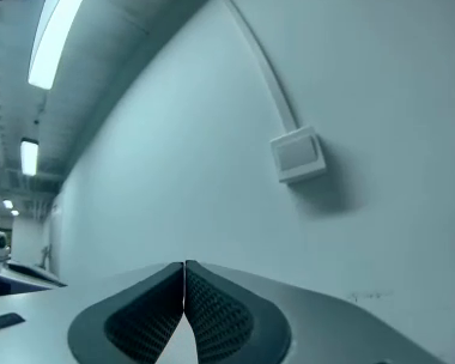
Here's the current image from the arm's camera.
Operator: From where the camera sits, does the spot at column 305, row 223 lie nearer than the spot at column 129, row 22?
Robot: Yes.
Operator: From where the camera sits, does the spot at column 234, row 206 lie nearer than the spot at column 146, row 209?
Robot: Yes.
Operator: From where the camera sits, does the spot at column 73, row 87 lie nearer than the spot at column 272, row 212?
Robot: No.
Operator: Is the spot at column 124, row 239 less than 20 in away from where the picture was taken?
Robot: No.
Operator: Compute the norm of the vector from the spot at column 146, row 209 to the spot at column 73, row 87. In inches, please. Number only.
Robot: 62.6
